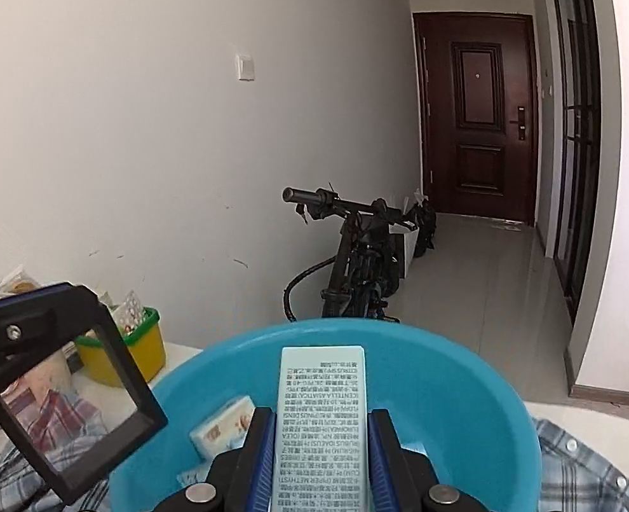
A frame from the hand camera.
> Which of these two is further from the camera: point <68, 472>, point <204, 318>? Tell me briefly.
That's point <204, 318>.
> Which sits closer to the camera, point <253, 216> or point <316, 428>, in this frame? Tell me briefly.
point <316, 428>
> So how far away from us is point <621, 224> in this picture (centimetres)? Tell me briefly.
The camera is 108.1 cm from point <621, 224>.
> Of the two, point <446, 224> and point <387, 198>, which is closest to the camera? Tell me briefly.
The nearer one is point <387, 198>.
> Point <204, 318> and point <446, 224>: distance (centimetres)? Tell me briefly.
About 307.9 cm, straight-line.
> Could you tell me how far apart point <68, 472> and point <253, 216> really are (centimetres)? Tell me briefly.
I'd say 131.4 cm.
